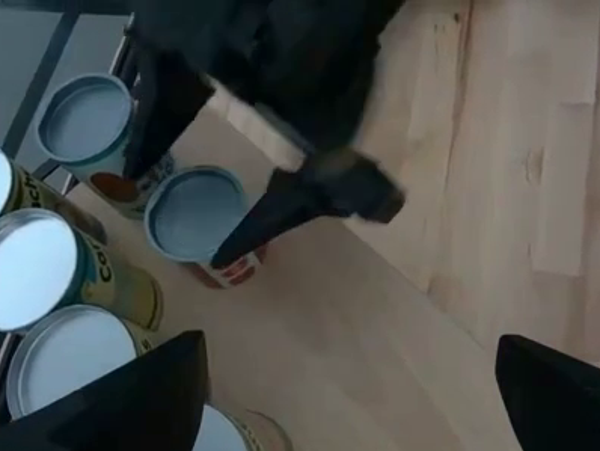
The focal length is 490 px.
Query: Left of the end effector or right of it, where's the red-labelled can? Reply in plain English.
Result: Left, judging by the image.
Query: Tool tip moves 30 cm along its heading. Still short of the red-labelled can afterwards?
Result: No.
